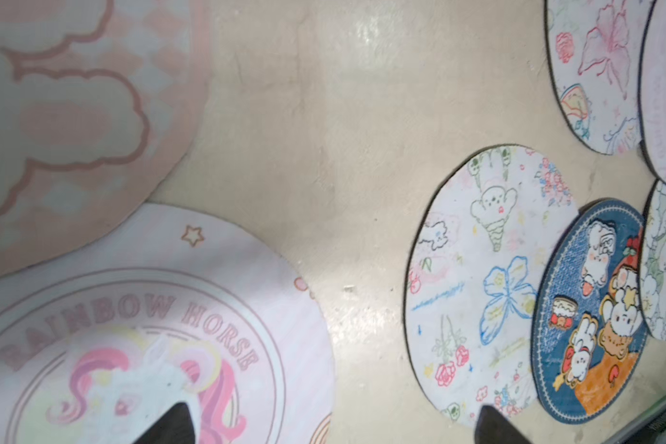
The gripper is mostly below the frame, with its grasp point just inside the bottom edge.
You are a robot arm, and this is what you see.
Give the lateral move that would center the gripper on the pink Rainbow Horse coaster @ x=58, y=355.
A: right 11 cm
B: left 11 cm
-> B
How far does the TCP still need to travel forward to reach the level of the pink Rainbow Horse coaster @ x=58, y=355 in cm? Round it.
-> 3 cm
